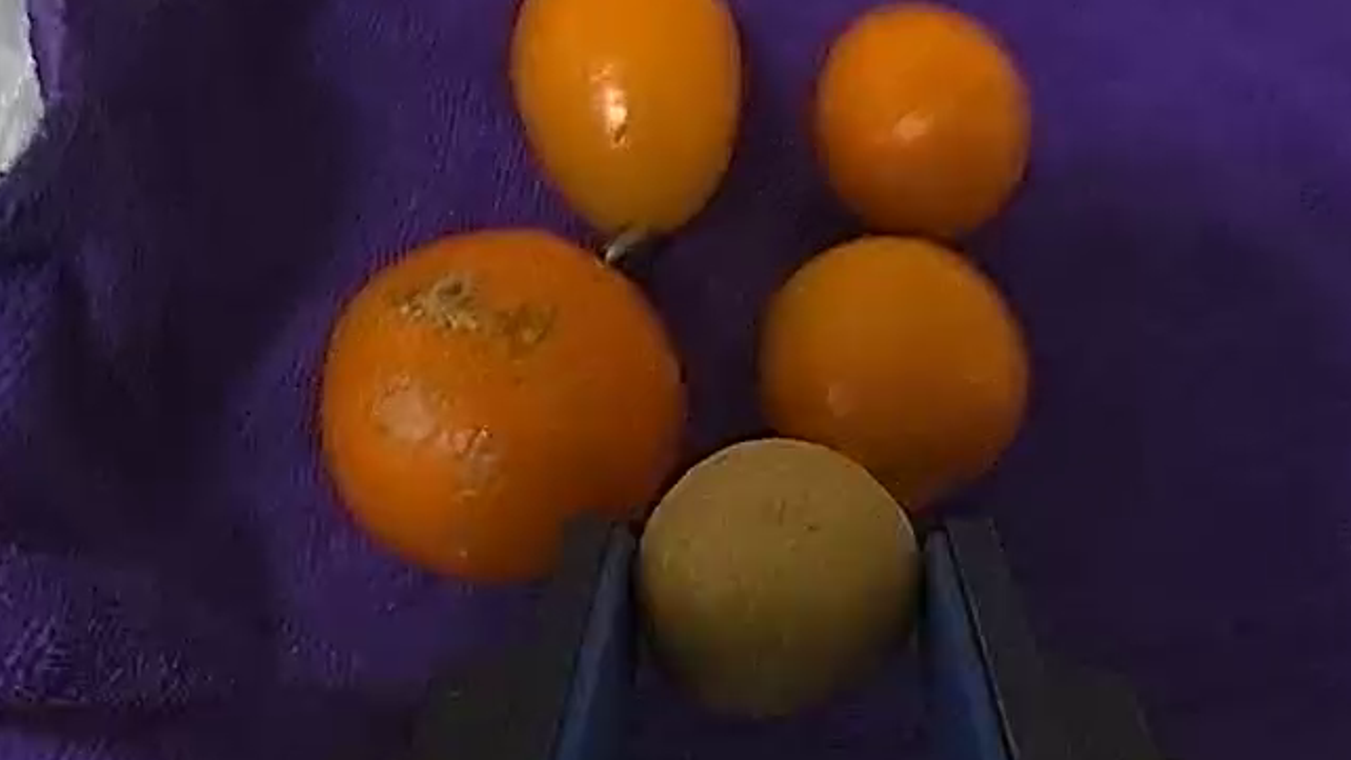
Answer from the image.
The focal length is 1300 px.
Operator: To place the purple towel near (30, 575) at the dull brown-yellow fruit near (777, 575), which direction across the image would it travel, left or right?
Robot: right
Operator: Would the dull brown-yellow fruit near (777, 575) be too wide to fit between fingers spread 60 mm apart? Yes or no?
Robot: no
